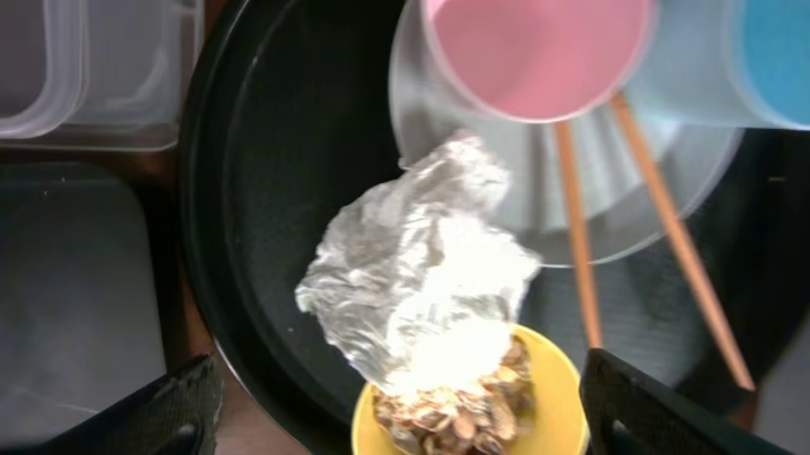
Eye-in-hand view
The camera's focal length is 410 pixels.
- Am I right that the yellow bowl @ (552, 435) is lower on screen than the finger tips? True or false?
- True
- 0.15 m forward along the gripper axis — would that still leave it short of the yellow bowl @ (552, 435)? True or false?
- False
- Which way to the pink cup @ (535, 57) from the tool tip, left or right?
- Right
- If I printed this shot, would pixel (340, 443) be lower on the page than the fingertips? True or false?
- True
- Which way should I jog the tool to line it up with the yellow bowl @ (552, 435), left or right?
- Right
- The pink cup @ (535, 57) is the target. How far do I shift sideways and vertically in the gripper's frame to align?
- Right: 48 mm, up: 63 mm
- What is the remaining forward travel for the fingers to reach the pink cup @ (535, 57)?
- Roughly 91 mm
